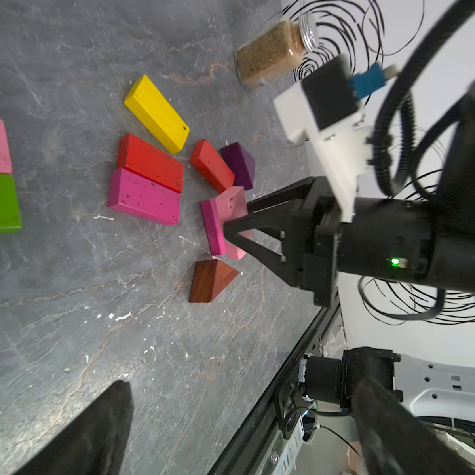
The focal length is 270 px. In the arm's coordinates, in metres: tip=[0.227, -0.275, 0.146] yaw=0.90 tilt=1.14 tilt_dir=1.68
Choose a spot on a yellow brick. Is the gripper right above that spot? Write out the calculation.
Yellow brick: at (145, 101)
Where the gripper would land: (58, 353)
Offset right in the image ≈ 0.036 m
Offset up in the image ≈ 0.191 m
Image right, in the arm's axes = (cos(yaw), sin(yaw)) = (cos(0.90), sin(0.90)) = (0.622, 0.783)
Image up, in the arm's axes = (-sin(yaw), cos(yaw)) = (-0.783, 0.622)
Move = offset right × image right + offset up × image up = 0.036 × (0.622, 0.783) + 0.191 × (-0.783, 0.622) = (-0.127, 0.147) m
New position = tip + move = (0.227, -0.275) + (-0.127, 0.147) = (0.100, -0.128) m
Distance to move = √((-0.127)² + 0.147²) = 0.194 m
Lined up (within 0.02 m)? 0.194 ≥ 0.02, so no
